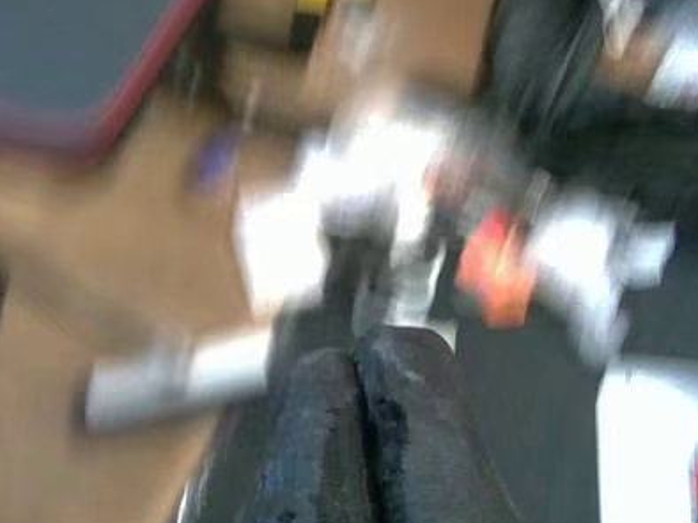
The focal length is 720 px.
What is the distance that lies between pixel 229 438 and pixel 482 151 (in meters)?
0.502

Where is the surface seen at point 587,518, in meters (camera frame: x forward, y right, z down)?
(0.787, 0.258, 0.277)

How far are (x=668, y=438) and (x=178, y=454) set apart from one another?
0.561 metres

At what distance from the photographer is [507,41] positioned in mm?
1050

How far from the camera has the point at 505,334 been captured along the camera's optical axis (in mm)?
886

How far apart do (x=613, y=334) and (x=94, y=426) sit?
0.629 metres

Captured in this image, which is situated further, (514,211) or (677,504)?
(514,211)

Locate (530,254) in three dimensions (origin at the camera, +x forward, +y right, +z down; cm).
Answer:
(90.6, 22.8, -0.9)

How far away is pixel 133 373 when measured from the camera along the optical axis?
84.8 centimetres

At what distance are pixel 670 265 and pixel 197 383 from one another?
60.7cm

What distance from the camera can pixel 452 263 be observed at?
89.8 cm

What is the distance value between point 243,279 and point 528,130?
0.435 metres

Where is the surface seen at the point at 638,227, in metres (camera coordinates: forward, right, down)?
(0.914, 0.366, -0.043)

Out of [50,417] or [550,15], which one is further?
[550,15]

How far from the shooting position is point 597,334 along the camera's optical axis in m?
0.885

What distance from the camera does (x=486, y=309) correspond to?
0.895 metres

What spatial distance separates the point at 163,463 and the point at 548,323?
48.7cm

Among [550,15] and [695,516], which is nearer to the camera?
[695,516]

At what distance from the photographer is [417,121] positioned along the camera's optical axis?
97.1 centimetres

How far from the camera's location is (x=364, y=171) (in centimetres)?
92.1

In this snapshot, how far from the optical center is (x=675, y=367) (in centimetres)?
84.7
